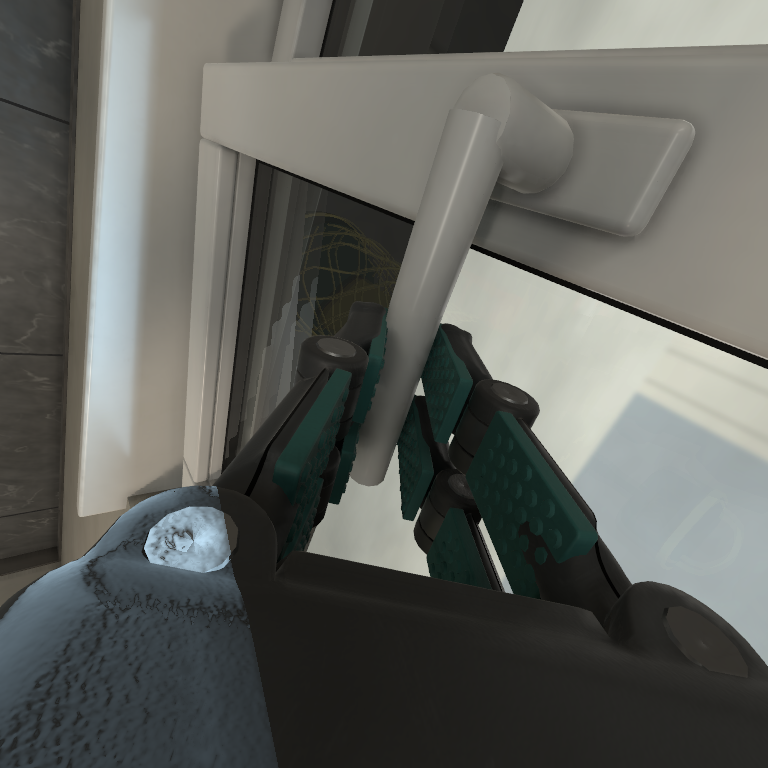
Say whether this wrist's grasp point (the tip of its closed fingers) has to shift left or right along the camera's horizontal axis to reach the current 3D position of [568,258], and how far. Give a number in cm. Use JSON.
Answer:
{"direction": "right", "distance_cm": 5.7}

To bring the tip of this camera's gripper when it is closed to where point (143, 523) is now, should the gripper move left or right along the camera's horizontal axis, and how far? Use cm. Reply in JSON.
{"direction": "left", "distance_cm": 2.6}

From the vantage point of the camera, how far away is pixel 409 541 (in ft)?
8.423

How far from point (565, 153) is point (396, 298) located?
0.061 metres

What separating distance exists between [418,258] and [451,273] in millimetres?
10

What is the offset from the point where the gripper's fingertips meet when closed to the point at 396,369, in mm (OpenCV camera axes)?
(1, -10, -9)

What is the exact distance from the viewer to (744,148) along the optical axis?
0.298ft

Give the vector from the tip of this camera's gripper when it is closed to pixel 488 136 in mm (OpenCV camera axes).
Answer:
(22, -64, -39)

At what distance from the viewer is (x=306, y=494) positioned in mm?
60

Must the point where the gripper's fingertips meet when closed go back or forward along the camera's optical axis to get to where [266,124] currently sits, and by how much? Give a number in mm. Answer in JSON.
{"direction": "forward", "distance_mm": 144}

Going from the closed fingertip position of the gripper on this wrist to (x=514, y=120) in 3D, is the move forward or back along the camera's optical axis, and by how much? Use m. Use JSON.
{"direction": "back", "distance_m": 0.040}

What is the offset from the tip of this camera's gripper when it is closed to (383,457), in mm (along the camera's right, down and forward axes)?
(-3, 22, 10)

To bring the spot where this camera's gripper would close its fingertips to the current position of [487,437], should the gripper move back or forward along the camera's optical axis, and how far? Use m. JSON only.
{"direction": "back", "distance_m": 0.043}

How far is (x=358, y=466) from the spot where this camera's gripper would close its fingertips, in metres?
0.032

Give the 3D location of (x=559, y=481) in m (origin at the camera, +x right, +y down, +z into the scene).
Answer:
(0.030, 0.017, 0.065)

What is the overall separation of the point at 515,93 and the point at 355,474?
0.406ft

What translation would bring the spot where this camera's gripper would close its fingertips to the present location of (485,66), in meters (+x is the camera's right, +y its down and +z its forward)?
(0.034, -0.122, 0.011)

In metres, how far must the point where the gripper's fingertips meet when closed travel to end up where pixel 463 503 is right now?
0.044

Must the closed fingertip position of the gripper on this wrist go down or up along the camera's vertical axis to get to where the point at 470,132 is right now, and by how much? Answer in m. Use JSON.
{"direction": "up", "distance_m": 0.065}

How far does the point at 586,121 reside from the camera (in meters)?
0.107
